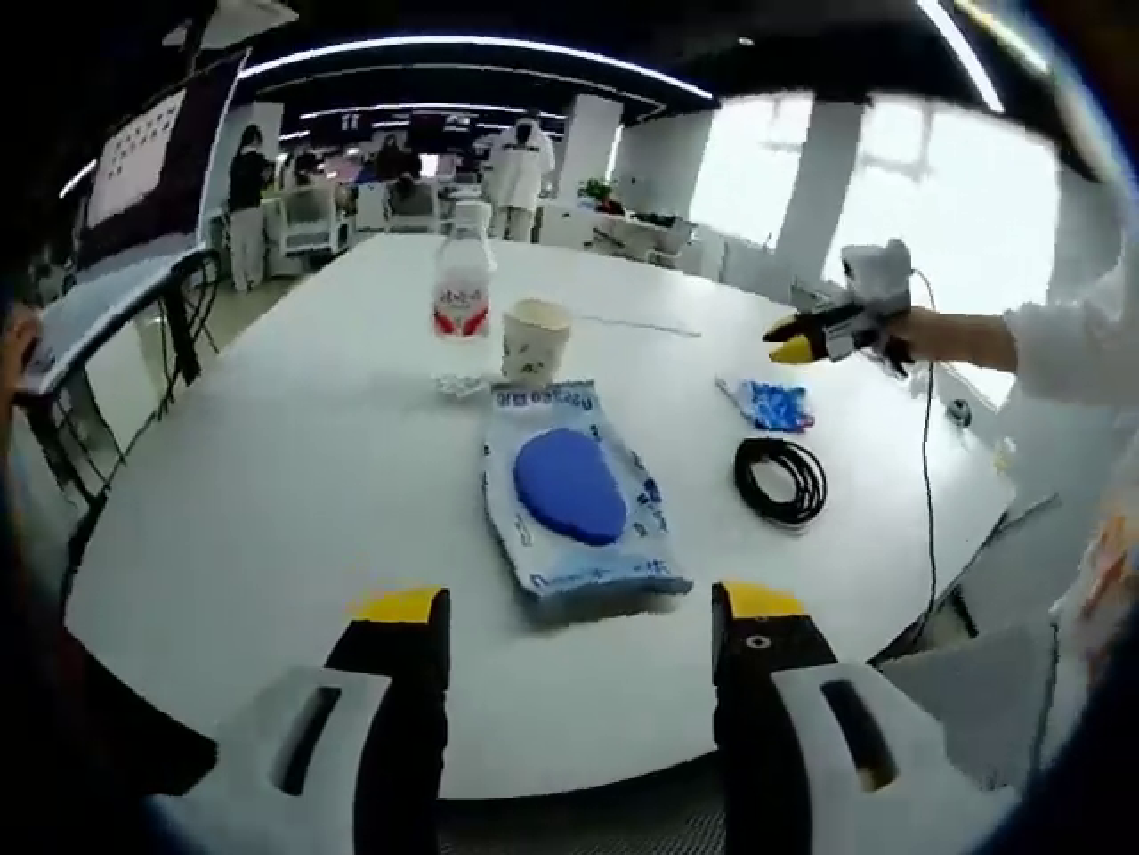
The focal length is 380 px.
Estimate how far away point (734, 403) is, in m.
0.463
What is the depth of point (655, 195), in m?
4.716
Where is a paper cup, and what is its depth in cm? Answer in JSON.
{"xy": [536, 325], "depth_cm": 30.8}
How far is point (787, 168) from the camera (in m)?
2.562
